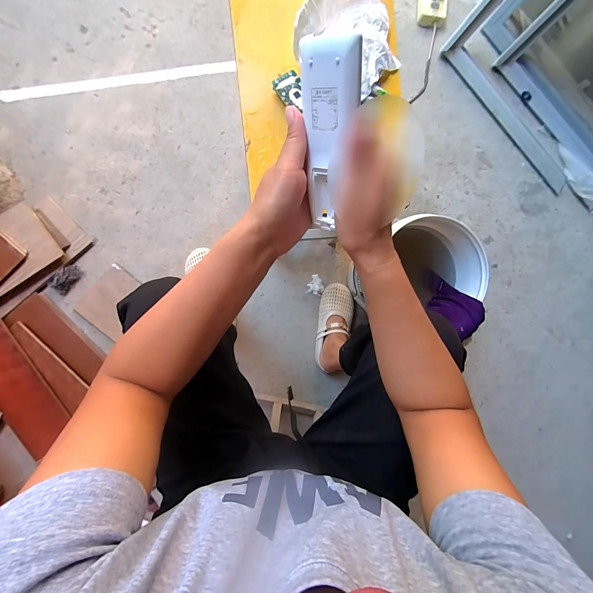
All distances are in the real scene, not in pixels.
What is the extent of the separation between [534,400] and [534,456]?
0.183 metres

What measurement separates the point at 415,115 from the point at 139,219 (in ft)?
2.801

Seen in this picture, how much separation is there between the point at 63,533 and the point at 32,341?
0.832 m

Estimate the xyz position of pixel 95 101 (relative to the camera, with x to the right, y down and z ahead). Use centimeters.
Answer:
(-54.0, -52.4, 76.8)

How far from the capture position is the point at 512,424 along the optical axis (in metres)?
0.931

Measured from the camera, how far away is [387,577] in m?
0.182

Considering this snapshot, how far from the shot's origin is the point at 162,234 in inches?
32.22

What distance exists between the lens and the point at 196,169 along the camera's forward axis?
81.7cm

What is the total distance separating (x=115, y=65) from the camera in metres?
0.792

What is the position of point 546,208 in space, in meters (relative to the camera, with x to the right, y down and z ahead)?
(0.789, -0.276, 0.900)

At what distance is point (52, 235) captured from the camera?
2.511 ft

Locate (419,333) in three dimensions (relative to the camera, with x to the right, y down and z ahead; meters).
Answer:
(0.129, 0.039, 0.299)

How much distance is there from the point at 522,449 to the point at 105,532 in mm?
1201

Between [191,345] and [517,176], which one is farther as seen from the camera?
[517,176]

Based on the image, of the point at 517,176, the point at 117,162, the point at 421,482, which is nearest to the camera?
the point at 421,482

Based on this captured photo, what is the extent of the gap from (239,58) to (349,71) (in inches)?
10.72

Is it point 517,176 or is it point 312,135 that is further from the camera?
point 517,176

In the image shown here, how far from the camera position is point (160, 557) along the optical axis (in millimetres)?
173

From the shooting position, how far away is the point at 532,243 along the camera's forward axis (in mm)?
911

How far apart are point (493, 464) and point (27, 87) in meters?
1.233

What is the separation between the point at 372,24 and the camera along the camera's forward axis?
0.389 metres

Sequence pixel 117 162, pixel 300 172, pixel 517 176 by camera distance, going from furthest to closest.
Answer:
pixel 517 176
pixel 117 162
pixel 300 172
